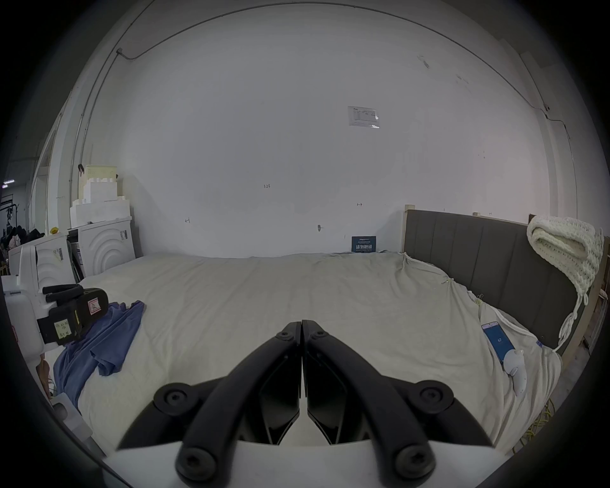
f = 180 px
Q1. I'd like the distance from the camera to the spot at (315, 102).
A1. 99.9 centimeters

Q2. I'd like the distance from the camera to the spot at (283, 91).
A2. 97.6 centimeters

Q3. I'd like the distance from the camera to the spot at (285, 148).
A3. 107.8 centimeters

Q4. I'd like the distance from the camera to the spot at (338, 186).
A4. 113.0 centimeters

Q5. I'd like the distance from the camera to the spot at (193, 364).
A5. 29.9 centimeters

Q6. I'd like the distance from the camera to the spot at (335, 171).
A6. 110.9 centimeters

